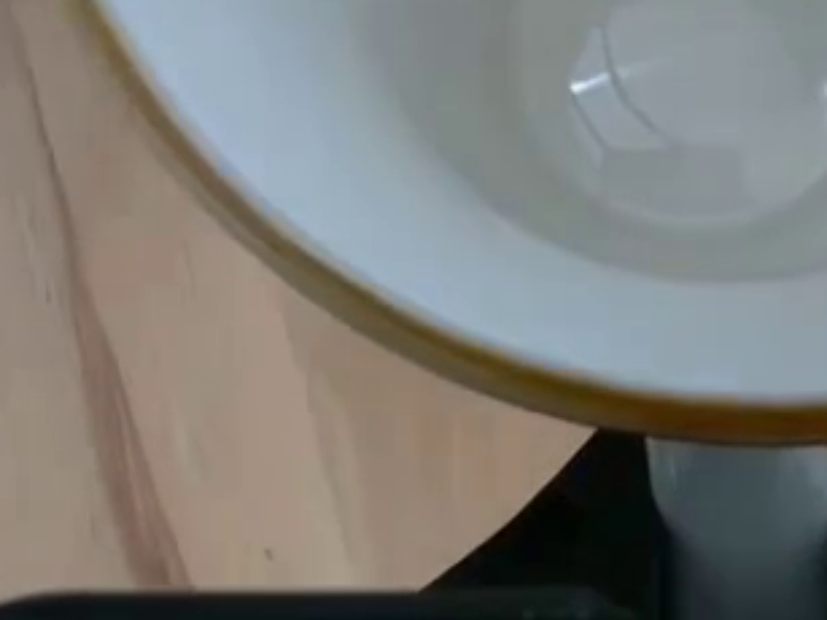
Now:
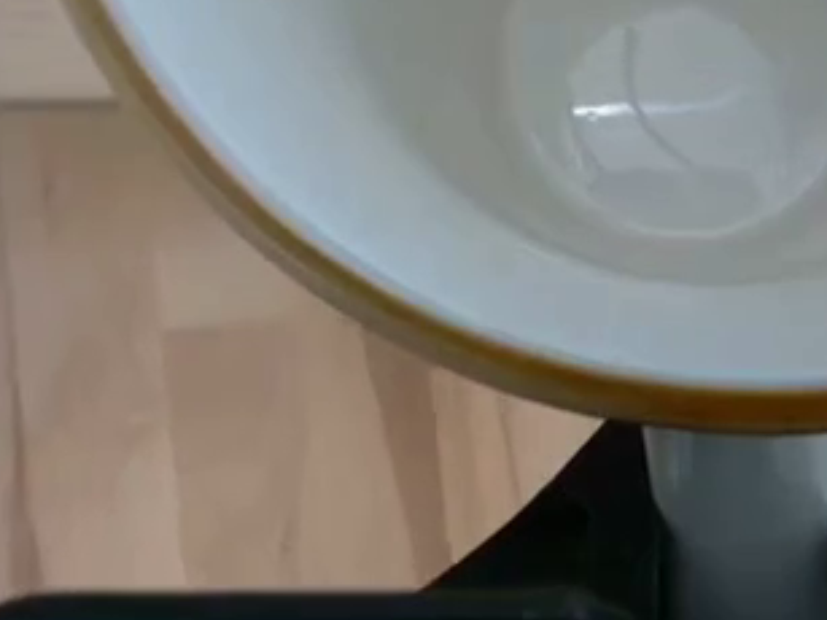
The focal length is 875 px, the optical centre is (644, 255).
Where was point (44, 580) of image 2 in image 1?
[124, 392]
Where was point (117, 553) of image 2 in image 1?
[209, 349]
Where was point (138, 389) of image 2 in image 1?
hidden
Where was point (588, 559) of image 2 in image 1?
on the gripper
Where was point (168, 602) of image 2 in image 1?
on the gripper
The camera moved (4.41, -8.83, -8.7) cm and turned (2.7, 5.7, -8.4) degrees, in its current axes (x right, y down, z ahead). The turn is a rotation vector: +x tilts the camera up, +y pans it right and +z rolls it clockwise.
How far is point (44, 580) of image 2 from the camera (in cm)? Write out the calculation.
Match in image 1: (124, 392)
Lens distortion: small
Without the rotation = (124, 392) rotated by (-2.7, -5.7, 8.4) degrees = (-25, 355)
Disparity in y = 355 − 580 = -225 px
Pixels from centre = 355 − 255 = 100 px
Depth = (focal length × move down − pixels from centre × move ahead) / disparity = (875 × (-8.83) − 100 × (-8.7)) / (-225) = (-7726.25 − (-870)) / (-225) = -6856.25 / (-225) = 30.5 cm
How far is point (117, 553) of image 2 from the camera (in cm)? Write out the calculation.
Match in image 1: (209, 349)
Lens distortion: small
Without the rotation = (209, 349) rotated by (-2.7, -5.7, 8.4) degrees = (79, 322)
Disparity in y = 322 − 553 = -231 px
Pixels from centre = 322 − 255 = 67 px
Depth = (focal length × move down − pixels from centre × move ahead) / disparity = (875 × (-8.83) − 67 × (-8.7)) / (-231) = (-7726.25 − (-582.9)) / (-231) = -7143.35 / (-231) = 30.9 cm
